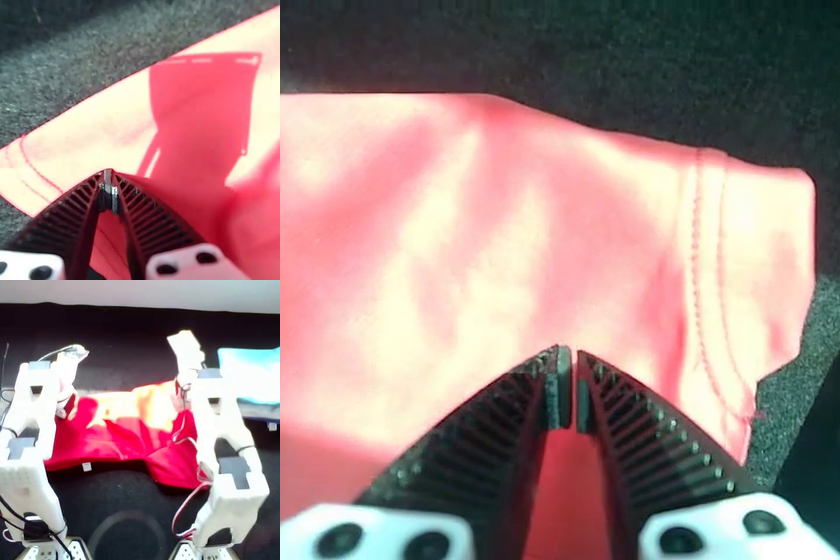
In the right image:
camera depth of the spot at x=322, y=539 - 7.4 cm.
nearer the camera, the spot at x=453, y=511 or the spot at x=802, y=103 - The spot at x=453, y=511.
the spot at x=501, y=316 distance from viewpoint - 14.9 cm.
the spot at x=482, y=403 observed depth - 10.9 cm.
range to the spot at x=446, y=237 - 14.8 cm.
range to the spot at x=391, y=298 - 14.8 cm.
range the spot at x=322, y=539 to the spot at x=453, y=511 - 1.8 cm.
